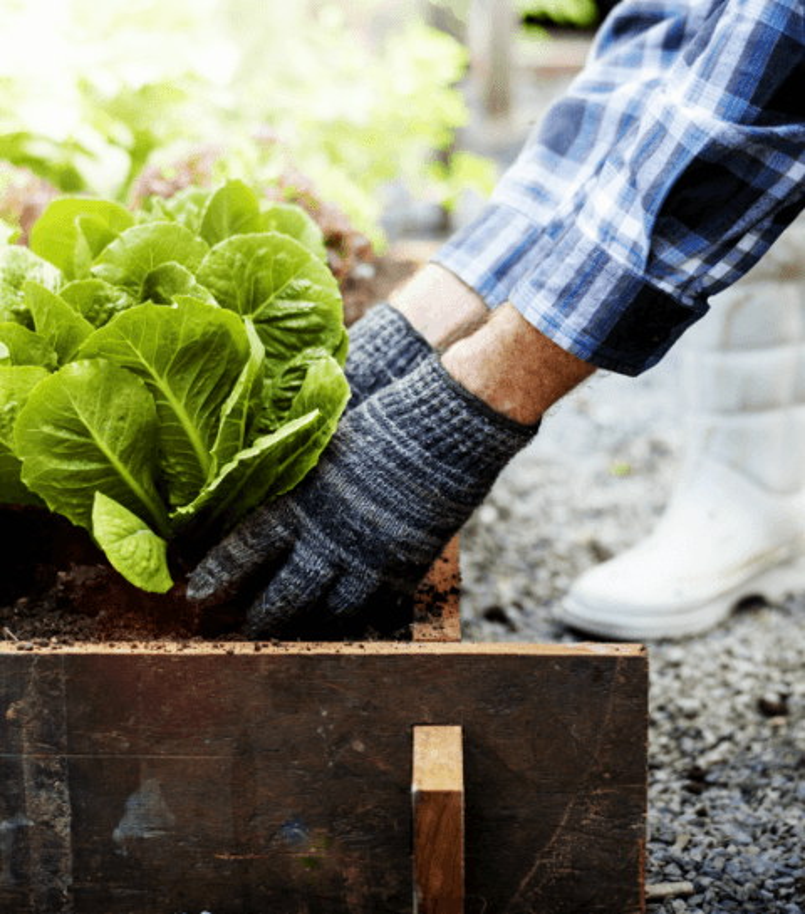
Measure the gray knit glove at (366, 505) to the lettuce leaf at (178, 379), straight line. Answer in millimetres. 123 millimeters.
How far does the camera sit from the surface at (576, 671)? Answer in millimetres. 651 millimeters.
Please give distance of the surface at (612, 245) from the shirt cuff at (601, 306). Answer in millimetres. 32 millimeters.
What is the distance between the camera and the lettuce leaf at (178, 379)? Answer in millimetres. 711 millimeters.
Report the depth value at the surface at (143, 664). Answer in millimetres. 662 millimeters.
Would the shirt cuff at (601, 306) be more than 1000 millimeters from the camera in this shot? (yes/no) No.
